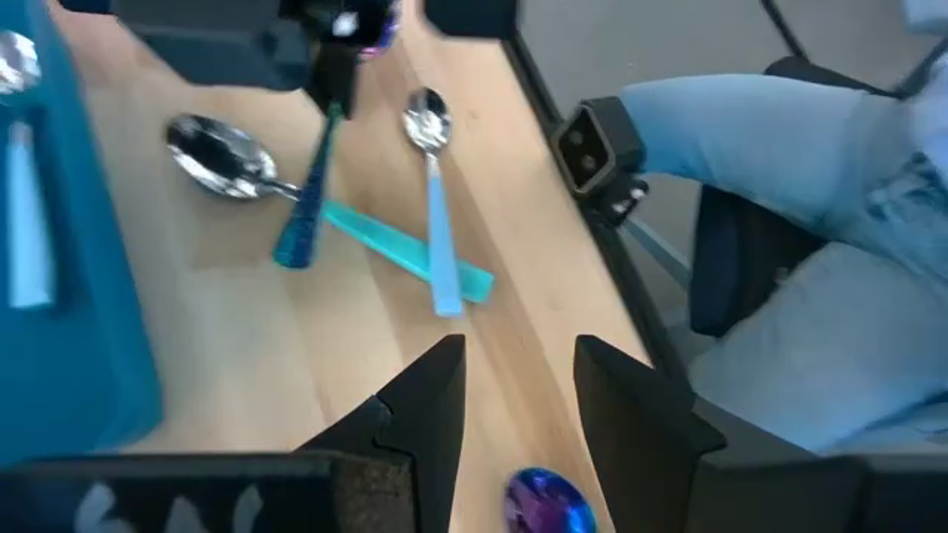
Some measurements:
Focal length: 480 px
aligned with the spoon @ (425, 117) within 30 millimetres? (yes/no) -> No.
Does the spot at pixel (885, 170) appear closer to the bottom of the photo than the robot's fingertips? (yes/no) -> No.
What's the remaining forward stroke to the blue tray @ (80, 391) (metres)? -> It's 0.088 metres.
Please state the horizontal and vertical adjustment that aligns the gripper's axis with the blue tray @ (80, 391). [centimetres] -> The gripper should go 19.3 centimetres to the left and 7.1 centimetres down.
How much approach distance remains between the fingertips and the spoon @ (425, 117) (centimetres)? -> Roughly 21.6 centimetres ahead of the tips.
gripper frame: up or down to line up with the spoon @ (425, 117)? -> In the gripper frame, pointing straight at the spoon @ (425, 117) requires the gripper to move up.
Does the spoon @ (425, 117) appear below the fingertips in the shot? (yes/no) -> No.
